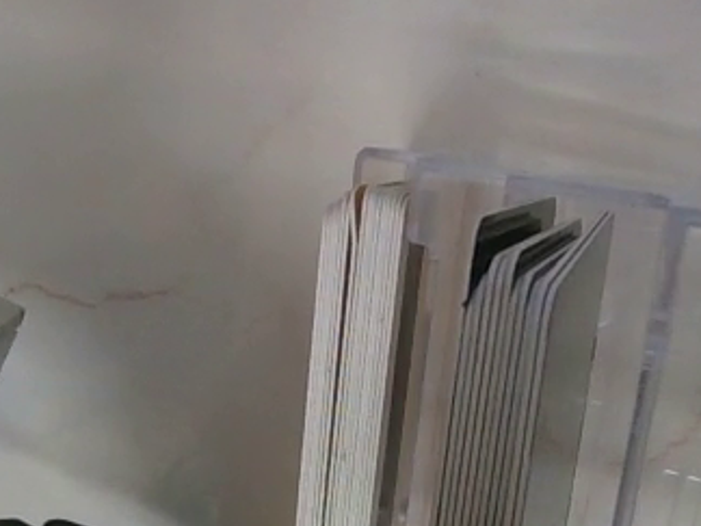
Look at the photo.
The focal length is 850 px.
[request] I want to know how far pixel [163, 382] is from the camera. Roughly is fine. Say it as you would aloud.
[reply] Twenty-five centimetres
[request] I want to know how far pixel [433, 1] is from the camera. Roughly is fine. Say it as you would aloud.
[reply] Nineteen centimetres
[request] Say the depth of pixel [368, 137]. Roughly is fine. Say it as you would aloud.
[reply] Twenty centimetres
